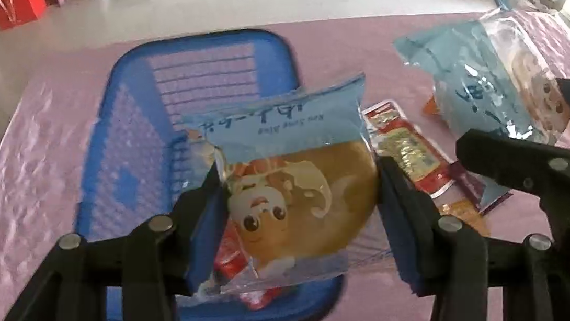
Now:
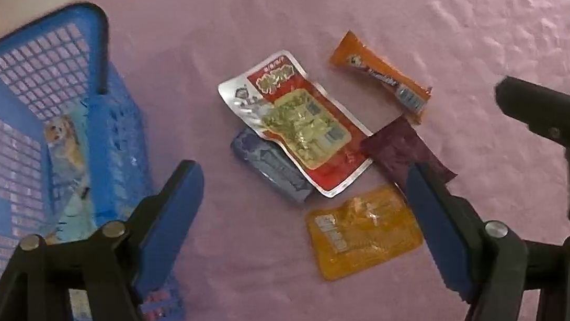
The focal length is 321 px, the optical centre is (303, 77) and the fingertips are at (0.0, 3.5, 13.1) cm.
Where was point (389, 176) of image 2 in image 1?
[466, 191]
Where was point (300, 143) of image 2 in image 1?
[405, 164]
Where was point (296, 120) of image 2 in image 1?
[402, 147]
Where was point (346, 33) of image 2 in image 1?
[434, 92]
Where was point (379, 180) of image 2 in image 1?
[459, 195]
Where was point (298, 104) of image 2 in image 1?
[402, 137]
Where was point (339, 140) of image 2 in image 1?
[431, 164]
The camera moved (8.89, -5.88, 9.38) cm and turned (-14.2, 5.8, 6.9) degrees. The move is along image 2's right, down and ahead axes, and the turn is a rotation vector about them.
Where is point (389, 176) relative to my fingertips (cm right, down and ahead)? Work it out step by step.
In image 1: (466, 191)
Lens distortion: too large to triangulate
Estimated depth ~ 26.0 cm
Right of the camera ~ 7.4 cm
Down from the camera ~ 8.5 cm
Offset = (right, down, depth) - fingertips = (7.4, 8.5, 26.0) - (0.0, 3.5, 13.1) = (7.4, 5.0, 12.9) cm
Between the fingers? no
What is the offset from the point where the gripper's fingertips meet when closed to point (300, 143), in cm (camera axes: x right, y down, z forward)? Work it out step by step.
In image 1: (405, 164)
Lens distortion: too large to triangulate
Estimated depth ~ 26.9 cm
Right of the camera = (x - centre x) * depth / focal length = (300 - 303) * 26.9 / 321 = -0.3 cm
Down from the camera = (y - centre y) * depth / focal length = (143 - 77) * 26.9 / 321 = 5.5 cm
Offset = (right, down, depth) - fingertips = (-0.3, 5.5, 26.9) - (0.0, 3.5, 13.1) = (-0.3, 2.0, 13.8) cm
Between the fingers? no
